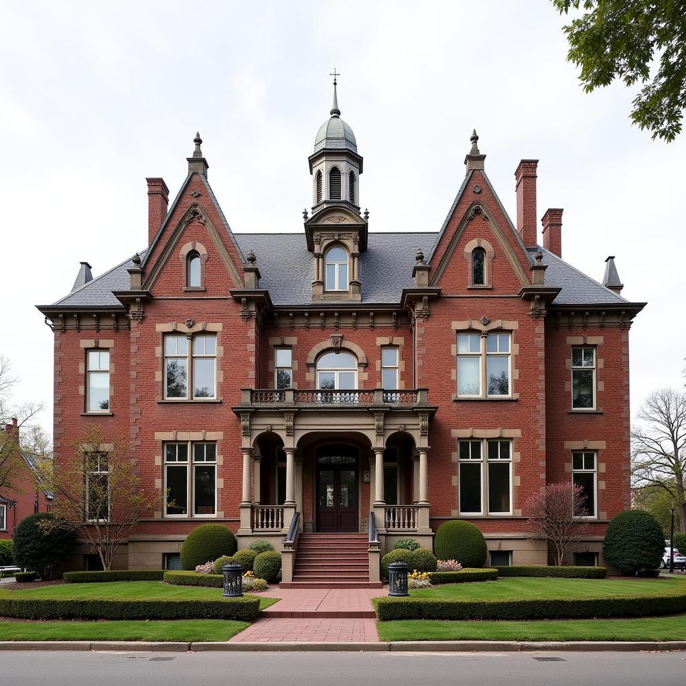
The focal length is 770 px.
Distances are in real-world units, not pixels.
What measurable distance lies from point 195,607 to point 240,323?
551 inches

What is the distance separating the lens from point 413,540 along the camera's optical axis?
86.3 feet

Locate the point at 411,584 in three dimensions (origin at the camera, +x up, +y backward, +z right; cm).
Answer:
(-713, -2277, 203)

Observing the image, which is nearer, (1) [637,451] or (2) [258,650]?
(2) [258,650]

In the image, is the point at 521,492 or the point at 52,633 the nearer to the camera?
the point at 52,633

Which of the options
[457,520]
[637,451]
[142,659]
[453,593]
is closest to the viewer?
[142,659]

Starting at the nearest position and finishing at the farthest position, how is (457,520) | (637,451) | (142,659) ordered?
1. (142,659)
2. (457,520)
3. (637,451)

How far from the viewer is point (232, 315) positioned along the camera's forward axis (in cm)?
2956

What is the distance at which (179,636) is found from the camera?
15.0 metres

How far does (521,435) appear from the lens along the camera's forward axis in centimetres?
2891

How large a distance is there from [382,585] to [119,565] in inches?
418

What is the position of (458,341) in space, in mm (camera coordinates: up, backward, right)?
(39, -29672, 4445)

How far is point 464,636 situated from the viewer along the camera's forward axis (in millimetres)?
14758

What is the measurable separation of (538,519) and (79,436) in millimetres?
17719

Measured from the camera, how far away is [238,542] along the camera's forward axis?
2670 centimetres

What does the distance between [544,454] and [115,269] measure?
19.4m

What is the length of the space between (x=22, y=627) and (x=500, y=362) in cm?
1916

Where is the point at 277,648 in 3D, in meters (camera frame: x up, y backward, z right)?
(-5.76, -14.53, -1.23)

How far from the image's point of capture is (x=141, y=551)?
92.7 ft

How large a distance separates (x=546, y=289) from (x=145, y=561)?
707 inches

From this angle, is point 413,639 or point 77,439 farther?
point 77,439

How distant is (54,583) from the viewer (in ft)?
86.9

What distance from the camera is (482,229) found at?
30.2m
